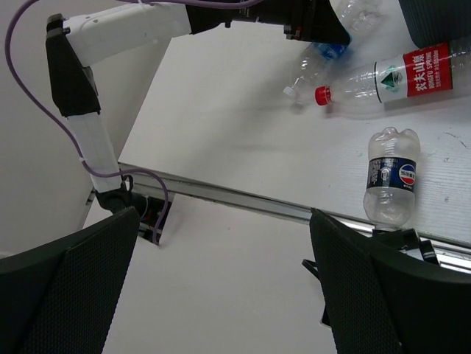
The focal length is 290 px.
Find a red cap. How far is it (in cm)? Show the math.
Pixel: (322, 92)
Opposite edges: (322, 86), (322, 105)
Apparent span = 105 - 86 = 19 px
Actual span ≈ 3.1 cm
Distance from the camera = focal length * actual span / apparent span = 290 * 3.1 / 19 = 47.3 cm
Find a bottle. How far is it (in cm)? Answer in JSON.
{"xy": [393, 150], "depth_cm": 36.9}
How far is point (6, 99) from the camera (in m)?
0.767
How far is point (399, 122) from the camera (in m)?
0.435
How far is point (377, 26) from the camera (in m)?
0.514
